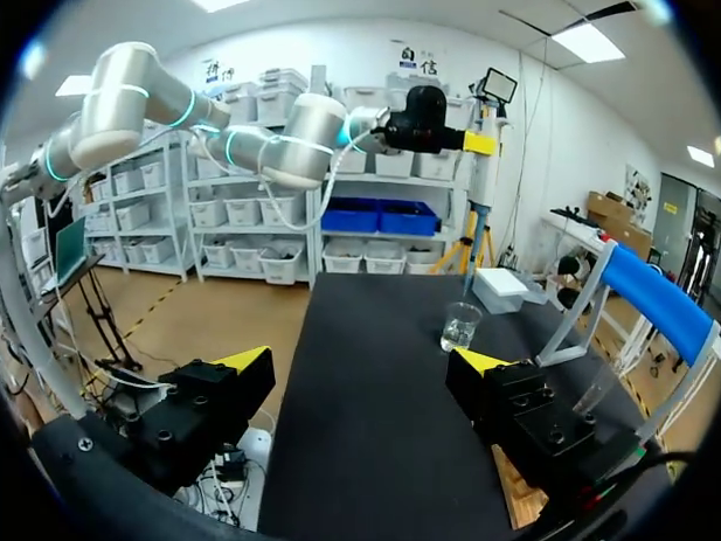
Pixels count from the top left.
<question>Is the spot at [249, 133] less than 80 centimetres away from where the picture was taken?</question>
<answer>yes</answer>
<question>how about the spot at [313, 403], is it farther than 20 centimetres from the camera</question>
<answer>yes</answer>
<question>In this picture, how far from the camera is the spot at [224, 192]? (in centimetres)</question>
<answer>213.6 centimetres</answer>
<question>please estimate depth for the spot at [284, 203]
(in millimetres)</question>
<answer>1746 millimetres</answer>
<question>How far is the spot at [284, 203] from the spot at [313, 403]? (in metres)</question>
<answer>1.660 metres</answer>
